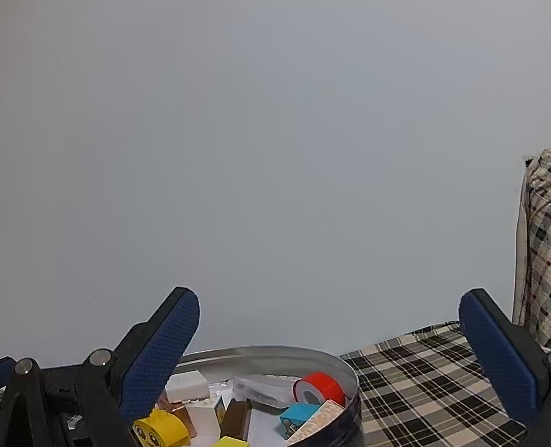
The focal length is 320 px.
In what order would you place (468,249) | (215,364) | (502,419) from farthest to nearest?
(468,249), (215,364), (502,419)

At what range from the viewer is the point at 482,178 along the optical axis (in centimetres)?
52.3

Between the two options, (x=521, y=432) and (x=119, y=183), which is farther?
(x=119, y=183)

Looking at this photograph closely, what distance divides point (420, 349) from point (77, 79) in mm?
759

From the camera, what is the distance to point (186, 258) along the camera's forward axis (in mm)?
481

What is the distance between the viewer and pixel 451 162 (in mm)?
518

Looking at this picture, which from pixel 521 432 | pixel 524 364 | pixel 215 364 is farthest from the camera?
pixel 215 364

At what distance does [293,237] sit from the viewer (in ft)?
1.614

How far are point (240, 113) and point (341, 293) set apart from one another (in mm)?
332

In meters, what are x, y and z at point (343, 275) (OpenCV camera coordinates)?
(0.106, 0.083, 0.495)

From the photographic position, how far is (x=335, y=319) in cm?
48.9

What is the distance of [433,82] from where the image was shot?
51.7 cm

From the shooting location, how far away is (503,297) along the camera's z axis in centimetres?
51.6

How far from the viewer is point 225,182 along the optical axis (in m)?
0.489

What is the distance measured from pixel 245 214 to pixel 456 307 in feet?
1.359

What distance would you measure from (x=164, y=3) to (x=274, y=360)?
2.086 feet

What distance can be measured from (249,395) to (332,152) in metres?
0.381

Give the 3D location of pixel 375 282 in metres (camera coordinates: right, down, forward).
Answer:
(0.161, 0.100, 0.497)

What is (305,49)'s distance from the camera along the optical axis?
1.630 feet

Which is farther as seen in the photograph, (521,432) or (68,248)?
(68,248)

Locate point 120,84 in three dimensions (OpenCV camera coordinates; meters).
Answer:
(-0.284, -0.234, 0.476)

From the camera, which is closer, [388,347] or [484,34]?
[388,347]

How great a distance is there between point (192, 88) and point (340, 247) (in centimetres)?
35.9
